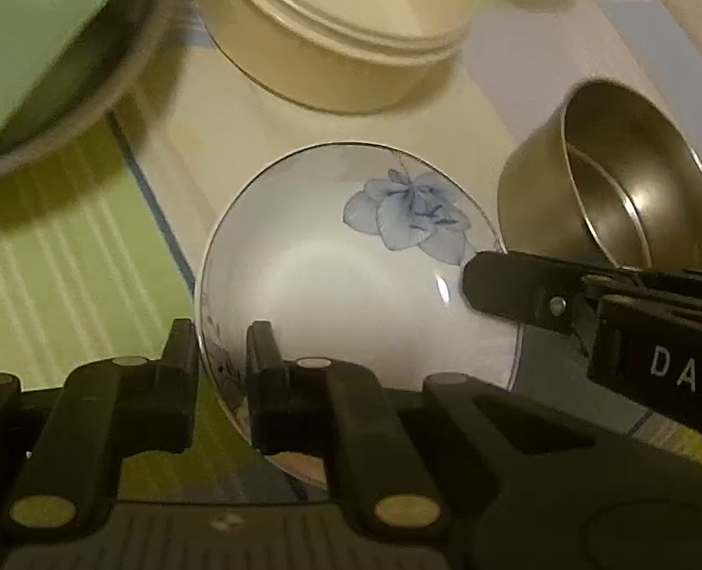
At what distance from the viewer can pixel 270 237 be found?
0.183m

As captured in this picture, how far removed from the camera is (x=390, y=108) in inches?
10.10

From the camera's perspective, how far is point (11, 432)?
7.9 centimetres

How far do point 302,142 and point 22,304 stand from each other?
119mm

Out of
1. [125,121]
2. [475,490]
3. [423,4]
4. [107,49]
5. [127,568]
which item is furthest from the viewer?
[423,4]

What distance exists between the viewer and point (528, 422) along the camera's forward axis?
90 millimetres

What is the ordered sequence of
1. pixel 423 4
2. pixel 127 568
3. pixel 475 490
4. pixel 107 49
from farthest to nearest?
pixel 423 4
pixel 107 49
pixel 475 490
pixel 127 568

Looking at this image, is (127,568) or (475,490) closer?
(127,568)

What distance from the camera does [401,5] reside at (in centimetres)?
28.3

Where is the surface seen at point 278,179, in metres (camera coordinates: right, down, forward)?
(-0.021, -0.031, 0.179)

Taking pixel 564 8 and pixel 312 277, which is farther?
pixel 564 8

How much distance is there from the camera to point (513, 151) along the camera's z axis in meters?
0.274

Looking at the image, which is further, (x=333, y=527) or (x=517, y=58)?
(x=517, y=58)

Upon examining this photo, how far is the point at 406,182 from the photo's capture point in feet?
0.635

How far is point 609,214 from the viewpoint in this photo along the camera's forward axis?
0.298 meters

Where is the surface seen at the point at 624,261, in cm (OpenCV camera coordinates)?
(13.8, -0.7, 29.1)

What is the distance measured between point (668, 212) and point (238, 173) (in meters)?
0.217

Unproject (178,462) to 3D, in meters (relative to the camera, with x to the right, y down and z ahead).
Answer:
(-0.049, 0.054, 0.175)

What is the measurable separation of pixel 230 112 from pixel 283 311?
84 millimetres

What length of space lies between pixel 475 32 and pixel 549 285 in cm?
18.2

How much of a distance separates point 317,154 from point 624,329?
103mm

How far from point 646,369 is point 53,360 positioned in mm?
156

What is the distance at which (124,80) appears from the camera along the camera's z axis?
6.62 inches
